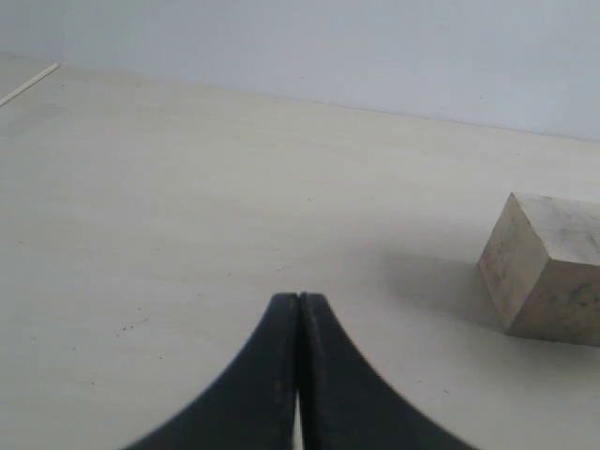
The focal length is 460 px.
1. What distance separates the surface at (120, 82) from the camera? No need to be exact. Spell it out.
Six hundred fifty-six millimetres
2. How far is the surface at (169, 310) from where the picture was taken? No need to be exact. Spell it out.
Three hundred thirty-four millimetres
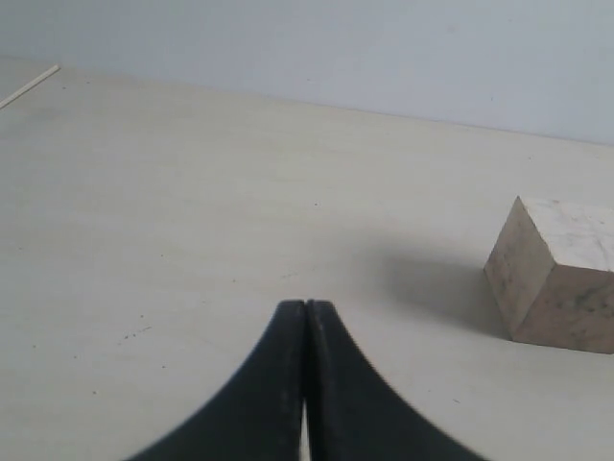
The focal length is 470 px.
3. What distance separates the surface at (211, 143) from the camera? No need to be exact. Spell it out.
Five hundred forty-eight millimetres
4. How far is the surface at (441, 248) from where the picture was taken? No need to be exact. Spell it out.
Four hundred twenty-seven millimetres
